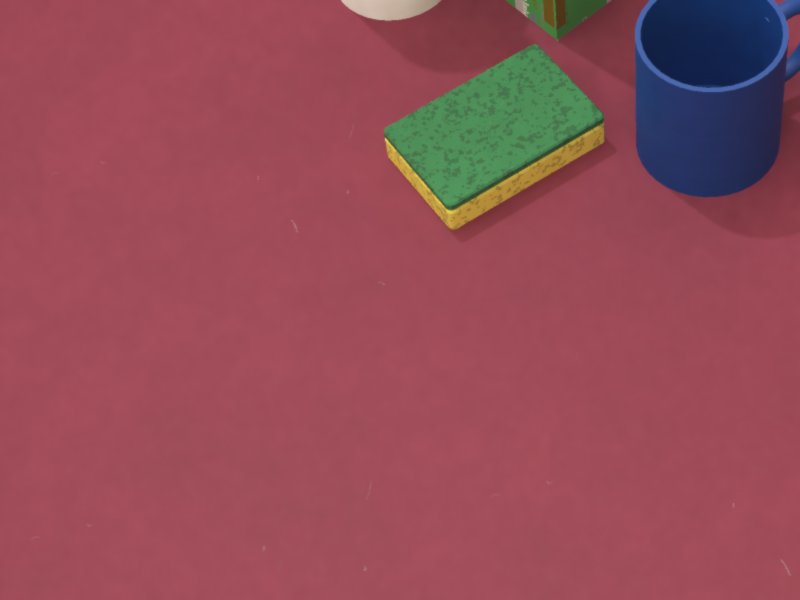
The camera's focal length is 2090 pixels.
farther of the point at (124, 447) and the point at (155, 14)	the point at (155, 14)
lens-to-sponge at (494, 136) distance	118.9 centimetres
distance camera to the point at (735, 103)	111.4 centimetres
